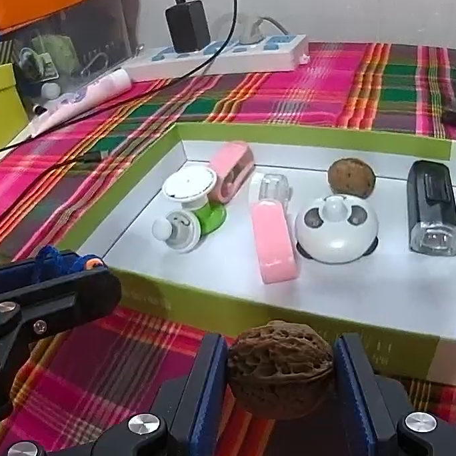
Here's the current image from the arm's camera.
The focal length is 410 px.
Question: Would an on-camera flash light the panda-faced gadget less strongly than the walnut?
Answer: yes

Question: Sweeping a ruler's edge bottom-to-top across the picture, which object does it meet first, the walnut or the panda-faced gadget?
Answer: the walnut

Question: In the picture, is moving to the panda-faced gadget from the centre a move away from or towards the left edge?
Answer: away from

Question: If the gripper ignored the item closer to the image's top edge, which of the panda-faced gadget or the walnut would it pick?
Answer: the walnut

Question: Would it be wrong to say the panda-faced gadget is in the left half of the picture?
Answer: yes

